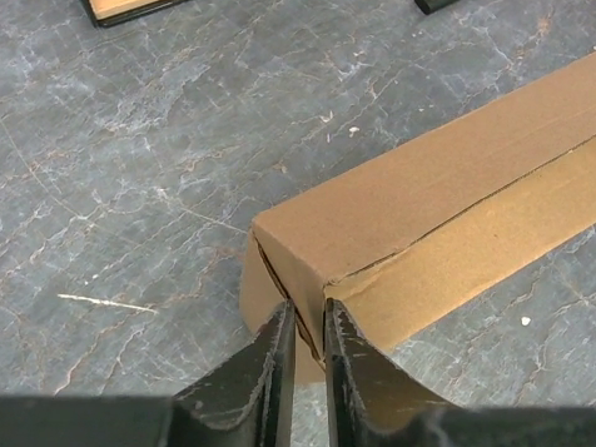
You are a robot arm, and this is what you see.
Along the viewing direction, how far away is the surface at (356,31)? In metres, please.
The surface at (356,31) is at a depth of 0.441 metres.
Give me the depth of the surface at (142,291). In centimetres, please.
Measured from the camera, the surface at (142,291) is 34.4 centimetres away.
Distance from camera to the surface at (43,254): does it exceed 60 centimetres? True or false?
false
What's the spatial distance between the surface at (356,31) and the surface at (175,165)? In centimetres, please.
From the surface at (356,31) to the surface at (175,165) it is 20.1 centimetres.
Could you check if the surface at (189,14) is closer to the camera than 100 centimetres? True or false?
true
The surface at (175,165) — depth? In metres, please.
The estimated depth of the surface at (175,165) from the camera is 0.378 metres.
